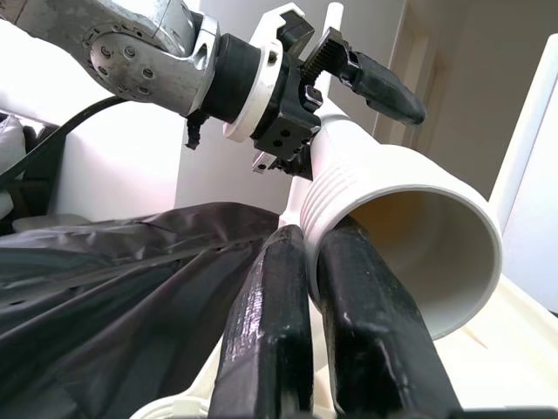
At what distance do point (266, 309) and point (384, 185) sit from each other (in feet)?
0.130

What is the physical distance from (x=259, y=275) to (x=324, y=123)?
15.2 cm

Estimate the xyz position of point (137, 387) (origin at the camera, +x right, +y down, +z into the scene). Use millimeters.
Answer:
(-103, 131, 254)

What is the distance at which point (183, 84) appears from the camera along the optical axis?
0.179 m

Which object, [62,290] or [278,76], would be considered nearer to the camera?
[278,76]

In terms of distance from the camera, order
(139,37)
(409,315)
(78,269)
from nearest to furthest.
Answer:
(409,315), (139,37), (78,269)

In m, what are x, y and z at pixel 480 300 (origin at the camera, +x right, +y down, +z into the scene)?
(0.051, 0.024, 0.089)

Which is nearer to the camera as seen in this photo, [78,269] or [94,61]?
[94,61]

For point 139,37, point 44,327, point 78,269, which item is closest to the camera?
point 139,37

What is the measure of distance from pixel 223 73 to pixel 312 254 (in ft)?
0.449

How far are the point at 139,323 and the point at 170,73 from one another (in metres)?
0.248

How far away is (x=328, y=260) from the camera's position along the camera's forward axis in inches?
2.79

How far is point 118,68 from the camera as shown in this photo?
0.559 ft

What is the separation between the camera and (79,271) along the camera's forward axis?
407 mm

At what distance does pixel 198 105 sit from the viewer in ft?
0.626

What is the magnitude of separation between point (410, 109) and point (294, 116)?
8.2cm

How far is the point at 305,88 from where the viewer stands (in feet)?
0.655

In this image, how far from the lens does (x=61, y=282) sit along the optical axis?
373 millimetres

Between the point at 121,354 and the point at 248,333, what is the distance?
0.272 metres

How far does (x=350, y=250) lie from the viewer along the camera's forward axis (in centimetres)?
7.0

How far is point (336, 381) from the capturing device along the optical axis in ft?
0.210

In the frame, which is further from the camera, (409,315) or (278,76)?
(278,76)

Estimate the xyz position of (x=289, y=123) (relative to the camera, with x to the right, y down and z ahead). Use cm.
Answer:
(0.6, -4.4, 19.1)
